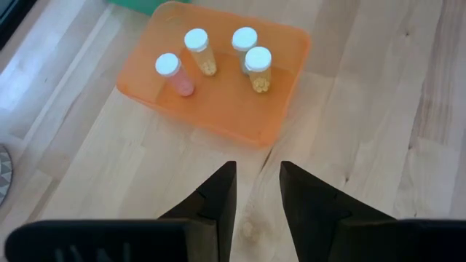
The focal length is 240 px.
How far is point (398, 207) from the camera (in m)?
0.24
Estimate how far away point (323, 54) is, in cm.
30.4
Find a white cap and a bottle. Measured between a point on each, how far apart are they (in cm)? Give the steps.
White cap: pixel (258, 61), depth ≈ 24.0 cm
Bottle: pixel (169, 68), depth ≈ 25.3 cm
Difference across the image ≈ 9.4 cm
Depth difference = 25.3 - 24.0 = 1.3 cm
Distance = √(difference across the image² + depth difference²) = √(9.4² + 1.3²) = 9.5 cm
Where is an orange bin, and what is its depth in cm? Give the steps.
Position in the image: (243, 113)
Edge pixels: (139, 40), (292, 92)
Apparent size = √((292 - 139)² + (92 - 40)²) = 162 px
Actual size ≈ 19.3 cm
Depth = focal length × actual size / apparent size = 240 × 19.3 / 162 = 28.6 cm
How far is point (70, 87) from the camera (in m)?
0.35
